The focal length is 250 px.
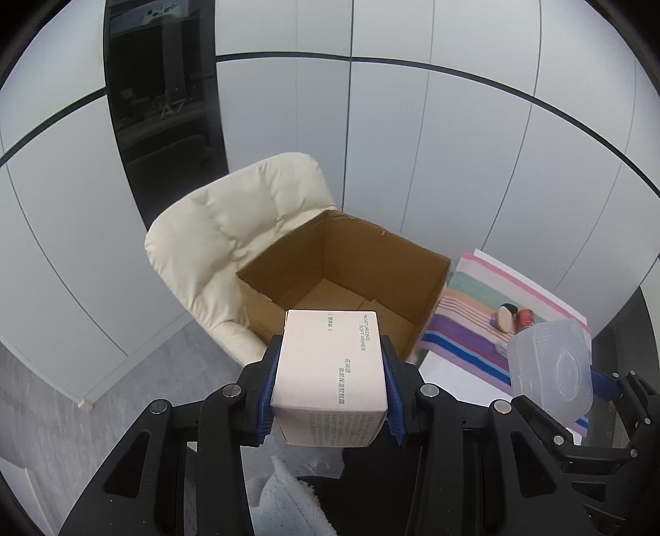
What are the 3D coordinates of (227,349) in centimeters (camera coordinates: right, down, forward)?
(-19.3, 13.3, 44.6)

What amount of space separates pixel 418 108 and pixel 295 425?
1266 millimetres

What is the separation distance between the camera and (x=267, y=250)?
446 millimetres

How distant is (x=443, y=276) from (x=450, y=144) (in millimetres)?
841

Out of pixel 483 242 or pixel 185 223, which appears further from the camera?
pixel 483 242

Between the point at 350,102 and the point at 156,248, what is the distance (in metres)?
1.236

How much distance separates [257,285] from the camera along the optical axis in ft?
1.536

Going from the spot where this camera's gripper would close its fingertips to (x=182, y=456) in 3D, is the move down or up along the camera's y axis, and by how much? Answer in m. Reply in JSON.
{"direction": "down", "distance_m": 0.020}

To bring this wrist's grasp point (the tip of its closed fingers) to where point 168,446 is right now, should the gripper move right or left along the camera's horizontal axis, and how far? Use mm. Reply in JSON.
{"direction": "left", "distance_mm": 45}

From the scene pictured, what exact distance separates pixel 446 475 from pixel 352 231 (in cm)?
53.3

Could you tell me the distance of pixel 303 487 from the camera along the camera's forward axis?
28.7cm

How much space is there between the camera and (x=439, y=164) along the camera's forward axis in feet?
3.403

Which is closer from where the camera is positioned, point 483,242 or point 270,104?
point 270,104

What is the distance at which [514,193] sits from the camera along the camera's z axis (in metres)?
0.854

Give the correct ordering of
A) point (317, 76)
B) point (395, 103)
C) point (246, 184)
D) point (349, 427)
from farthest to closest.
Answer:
1. point (395, 103)
2. point (317, 76)
3. point (246, 184)
4. point (349, 427)

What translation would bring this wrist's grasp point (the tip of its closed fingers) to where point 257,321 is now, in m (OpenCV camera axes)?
(-0.132, 0.043, 0.323)

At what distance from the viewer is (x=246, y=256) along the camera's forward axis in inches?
23.24

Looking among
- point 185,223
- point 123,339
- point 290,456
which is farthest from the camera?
point 123,339

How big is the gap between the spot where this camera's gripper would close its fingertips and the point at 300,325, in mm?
30

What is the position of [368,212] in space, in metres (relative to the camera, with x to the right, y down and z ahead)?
(0.244, -0.415, 1.512)

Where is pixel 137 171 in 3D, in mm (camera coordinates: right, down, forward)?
(-602, -339, 577)

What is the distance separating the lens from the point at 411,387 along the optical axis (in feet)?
0.259

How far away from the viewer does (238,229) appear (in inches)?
21.73

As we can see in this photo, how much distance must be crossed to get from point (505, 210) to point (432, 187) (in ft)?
1.267

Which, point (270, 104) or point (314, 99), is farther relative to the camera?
point (314, 99)

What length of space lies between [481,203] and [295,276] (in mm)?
960

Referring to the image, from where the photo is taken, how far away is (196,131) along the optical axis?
2.195 ft
